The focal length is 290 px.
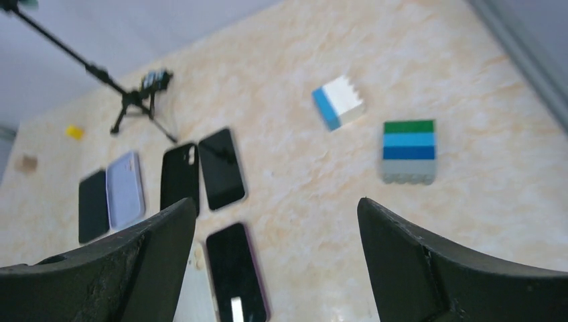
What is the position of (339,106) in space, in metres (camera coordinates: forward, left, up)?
(0.436, -0.084, 0.085)

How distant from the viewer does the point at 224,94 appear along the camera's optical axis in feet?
1.893

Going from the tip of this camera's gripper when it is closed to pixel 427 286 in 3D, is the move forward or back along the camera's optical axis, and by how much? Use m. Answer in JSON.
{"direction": "back", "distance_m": 0.070}

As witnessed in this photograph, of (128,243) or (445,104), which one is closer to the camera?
(128,243)

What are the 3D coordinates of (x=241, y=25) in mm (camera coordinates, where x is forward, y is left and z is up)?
(645, 96, 308)

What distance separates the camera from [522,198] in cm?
33.6

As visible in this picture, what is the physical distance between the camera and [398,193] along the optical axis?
0.388m

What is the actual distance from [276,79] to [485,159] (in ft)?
1.177

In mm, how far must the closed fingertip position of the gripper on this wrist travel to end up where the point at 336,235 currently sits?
268

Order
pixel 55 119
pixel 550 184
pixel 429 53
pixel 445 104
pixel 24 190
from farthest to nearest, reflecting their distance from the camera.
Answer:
pixel 55 119 → pixel 24 190 → pixel 429 53 → pixel 445 104 → pixel 550 184

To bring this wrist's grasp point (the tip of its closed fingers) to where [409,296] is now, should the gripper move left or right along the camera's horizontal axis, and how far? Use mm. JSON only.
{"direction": "right", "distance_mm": 43}

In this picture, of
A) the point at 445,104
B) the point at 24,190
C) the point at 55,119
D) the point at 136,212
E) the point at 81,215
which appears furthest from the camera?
the point at 55,119

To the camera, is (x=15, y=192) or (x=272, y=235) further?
(x=15, y=192)

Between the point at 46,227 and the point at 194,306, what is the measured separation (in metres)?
0.420

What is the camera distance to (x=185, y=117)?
0.590 meters

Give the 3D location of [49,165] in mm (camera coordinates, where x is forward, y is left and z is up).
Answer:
(690, 567, -6)

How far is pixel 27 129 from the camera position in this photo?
79.3 centimetres

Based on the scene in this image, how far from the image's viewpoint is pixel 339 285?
36.9 centimetres

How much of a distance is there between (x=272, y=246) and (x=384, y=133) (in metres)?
0.223

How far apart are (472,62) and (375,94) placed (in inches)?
5.67

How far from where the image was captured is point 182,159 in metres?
0.542

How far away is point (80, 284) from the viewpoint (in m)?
0.063

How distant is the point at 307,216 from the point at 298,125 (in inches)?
6.14

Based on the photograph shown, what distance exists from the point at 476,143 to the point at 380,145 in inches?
4.80

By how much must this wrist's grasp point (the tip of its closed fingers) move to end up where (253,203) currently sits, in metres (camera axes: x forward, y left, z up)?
(0.308, 0.044, -0.043)

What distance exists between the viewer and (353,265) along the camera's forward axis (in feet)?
1.219
